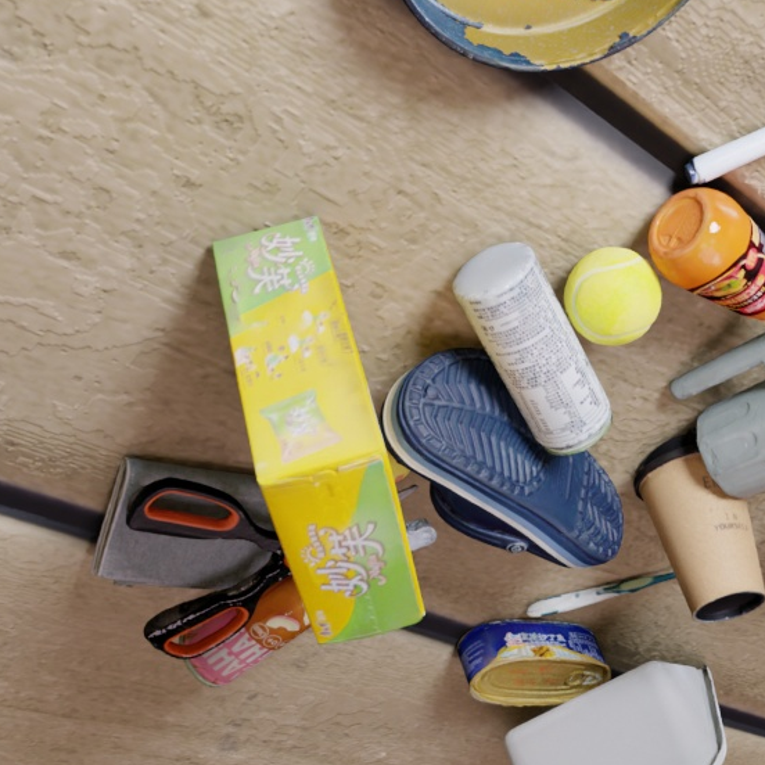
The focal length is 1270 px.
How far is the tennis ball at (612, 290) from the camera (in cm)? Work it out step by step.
Opposite edges: (562, 298), (662, 298)
Physical size parallel to the image plane ≈ 6.7 cm
Size in pixels = 662 - 562 = 100 px
Distance from the camera = focal length · physical size / size in pixels = 1270 · 6.7 / 100 = 85.1 cm
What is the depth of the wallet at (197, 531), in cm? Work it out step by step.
Opposite edges: (95, 546), (279, 546)
Physical size parallel to the image plane ≈ 13.4 cm
Size in pixels = 279 - 95 = 184 px
Distance from the camera = focal length · physical size / size in pixels = 1270 · 13.4 / 184 = 92.5 cm
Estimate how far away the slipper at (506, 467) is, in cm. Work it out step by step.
Opposite edges: (401, 375), (599, 564)
Physical size parallel to the image plane ≈ 20.1 cm
Size in pixels = √((599 - 401)² + (564 - 375)²) = 274 px
Distance from the camera = focal length · physical size / size in pixels = 1270 · 20.1 / 274 = 93.2 cm
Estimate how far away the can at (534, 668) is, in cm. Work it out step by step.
Opposite edges: (461, 665), (608, 665)
Physical size parallel to the image plane ≈ 13.7 cm
Size in pixels = 608 - 461 = 147 px
Distance from the camera = focal length · physical size / size in pixels = 1270 · 13.7 / 147 = 118.4 cm
